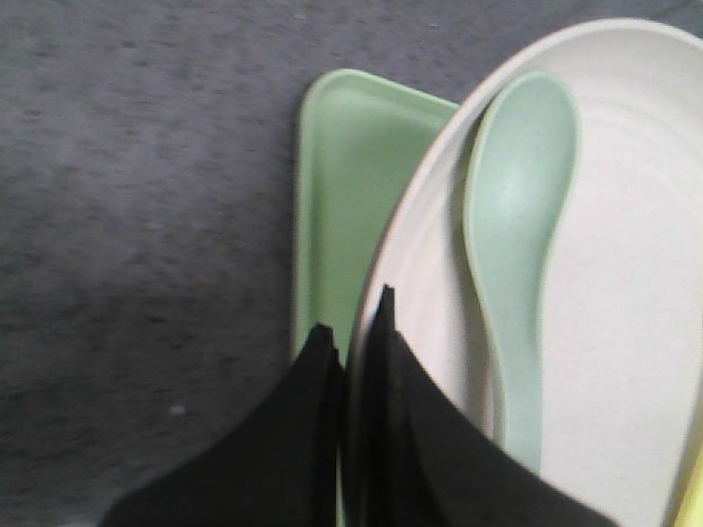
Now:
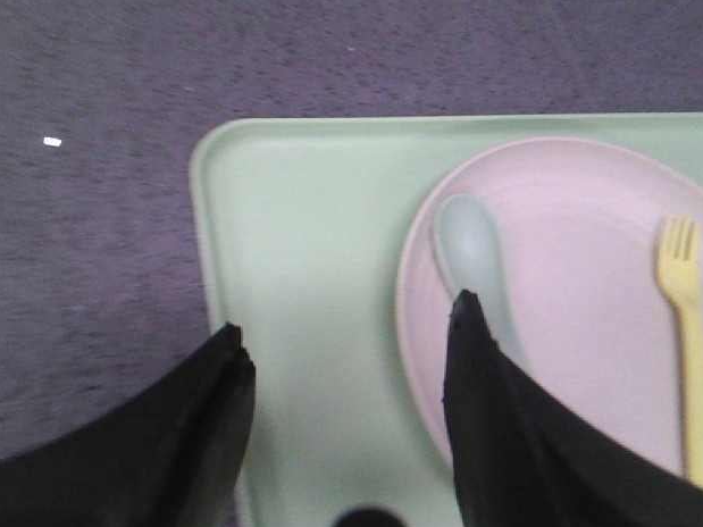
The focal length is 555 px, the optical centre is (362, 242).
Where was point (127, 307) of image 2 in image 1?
[213, 238]
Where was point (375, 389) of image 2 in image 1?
hidden
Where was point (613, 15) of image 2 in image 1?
hidden
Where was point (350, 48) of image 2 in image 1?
[433, 24]
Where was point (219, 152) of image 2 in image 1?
[320, 96]
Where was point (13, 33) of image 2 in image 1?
out of view
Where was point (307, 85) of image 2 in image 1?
[394, 49]
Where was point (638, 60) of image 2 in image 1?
hidden
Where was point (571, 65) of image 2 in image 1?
hidden
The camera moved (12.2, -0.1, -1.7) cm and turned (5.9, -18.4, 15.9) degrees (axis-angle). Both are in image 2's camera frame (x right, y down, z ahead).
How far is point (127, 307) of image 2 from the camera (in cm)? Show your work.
In image 1: (213, 238)
Lens distortion: small
Without the rotation = (213, 238) rotated by (-5.9, 18.4, -15.9) degrees = (405, 310)
Parallax in x = 405 - 127 = 278 px
Pixels from centre = 405 - 362 = 43 px
Depth = (focal length * move right - pixels from centre * move ahead) / parallax = (555 * 12.2 - 43 * (-1.7)) / 278 = (6771 - (-73.1)) / 278 = 6844.1 / 278 = 24.6 cm
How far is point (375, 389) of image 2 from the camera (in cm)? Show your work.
In image 1: hidden, so can't triangulate
Depth by eye: about 25.4 cm
